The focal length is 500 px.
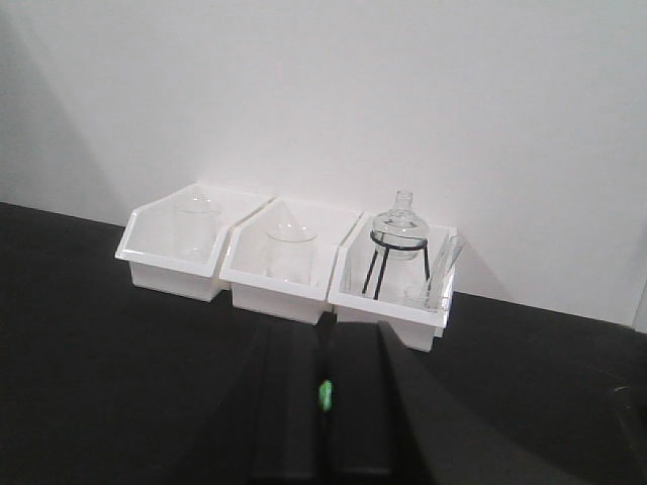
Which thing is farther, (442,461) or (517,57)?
(517,57)

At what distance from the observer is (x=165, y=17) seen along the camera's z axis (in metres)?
0.831

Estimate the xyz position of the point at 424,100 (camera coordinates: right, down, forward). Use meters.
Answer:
(0.156, -0.193, 0.766)

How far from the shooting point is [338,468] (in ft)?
0.242

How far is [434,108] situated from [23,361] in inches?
25.07

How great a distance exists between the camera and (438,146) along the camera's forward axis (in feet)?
2.561

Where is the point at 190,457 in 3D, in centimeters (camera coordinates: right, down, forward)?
(-1.9, 3.4, 7.3)

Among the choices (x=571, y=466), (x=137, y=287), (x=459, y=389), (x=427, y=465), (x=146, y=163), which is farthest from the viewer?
(x=146, y=163)

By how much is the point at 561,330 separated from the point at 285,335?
29.50 inches

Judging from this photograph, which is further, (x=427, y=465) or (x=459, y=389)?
(x=459, y=389)

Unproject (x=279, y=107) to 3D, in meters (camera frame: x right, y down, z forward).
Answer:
(-0.070, -0.197, 0.828)

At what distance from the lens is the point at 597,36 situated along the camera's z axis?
683mm

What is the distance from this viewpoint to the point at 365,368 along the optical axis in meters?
0.098

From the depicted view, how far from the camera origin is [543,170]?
2.471 feet

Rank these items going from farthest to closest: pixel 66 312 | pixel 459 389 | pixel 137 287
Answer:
pixel 137 287
pixel 66 312
pixel 459 389

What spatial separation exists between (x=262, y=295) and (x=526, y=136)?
45.0 cm

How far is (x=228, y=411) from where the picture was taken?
85 mm

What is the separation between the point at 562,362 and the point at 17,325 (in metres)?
0.704

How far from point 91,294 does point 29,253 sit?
0.192 meters

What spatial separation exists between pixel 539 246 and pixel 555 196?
0.082 m

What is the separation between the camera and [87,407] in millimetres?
511

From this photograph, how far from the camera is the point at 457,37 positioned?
72.7 cm

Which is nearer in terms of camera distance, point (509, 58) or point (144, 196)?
point (509, 58)
